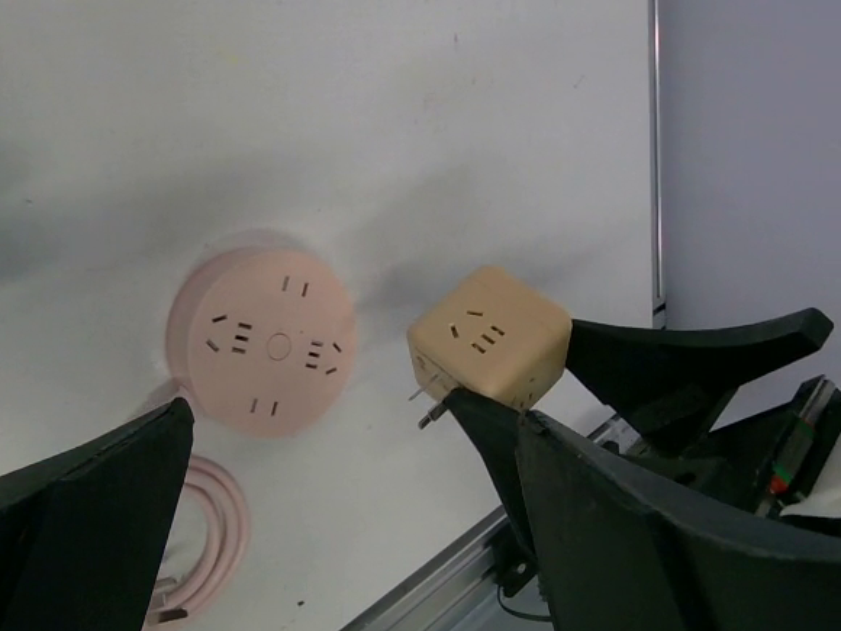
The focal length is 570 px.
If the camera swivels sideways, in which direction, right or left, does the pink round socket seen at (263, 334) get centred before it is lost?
left

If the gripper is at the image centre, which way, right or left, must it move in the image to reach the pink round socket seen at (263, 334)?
left

